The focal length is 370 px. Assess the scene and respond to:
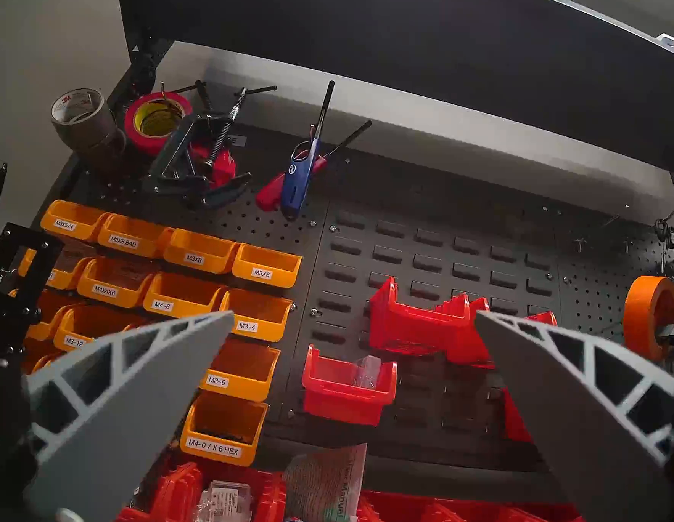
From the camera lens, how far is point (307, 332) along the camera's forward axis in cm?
58.9

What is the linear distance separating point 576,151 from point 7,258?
4.134 feet

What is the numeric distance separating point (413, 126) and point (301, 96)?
298 millimetres

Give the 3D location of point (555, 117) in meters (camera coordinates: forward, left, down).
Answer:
(0.750, -0.492, -0.315)

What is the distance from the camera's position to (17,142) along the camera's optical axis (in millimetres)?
771

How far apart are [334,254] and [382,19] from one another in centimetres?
45.0

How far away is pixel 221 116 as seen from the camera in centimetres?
54.1

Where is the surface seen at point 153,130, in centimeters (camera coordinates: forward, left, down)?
(61.0, 32.1, -22.1)

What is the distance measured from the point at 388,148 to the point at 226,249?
49.9 cm

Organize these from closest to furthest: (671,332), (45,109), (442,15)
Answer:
1. (671,332)
2. (442,15)
3. (45,109)

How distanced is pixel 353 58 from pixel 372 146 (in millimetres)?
214

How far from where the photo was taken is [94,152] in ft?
1.840

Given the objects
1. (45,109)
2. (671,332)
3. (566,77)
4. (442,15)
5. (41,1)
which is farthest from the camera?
(41,1)

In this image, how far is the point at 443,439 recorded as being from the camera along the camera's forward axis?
55.5cm

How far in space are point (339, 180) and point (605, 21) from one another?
1.833 ft

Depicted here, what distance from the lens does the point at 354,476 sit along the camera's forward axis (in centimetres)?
41.2

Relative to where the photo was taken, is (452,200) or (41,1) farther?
(41,1)

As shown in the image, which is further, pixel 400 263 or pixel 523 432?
pixel 400 263

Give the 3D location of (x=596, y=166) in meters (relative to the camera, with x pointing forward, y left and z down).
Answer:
(0.940, -0.731, -0.253)

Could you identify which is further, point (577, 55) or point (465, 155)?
point (465, 155)

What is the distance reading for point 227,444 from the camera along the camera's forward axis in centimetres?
44.6

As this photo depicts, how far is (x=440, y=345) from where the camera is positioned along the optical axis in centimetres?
46.8

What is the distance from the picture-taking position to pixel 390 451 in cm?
54.1
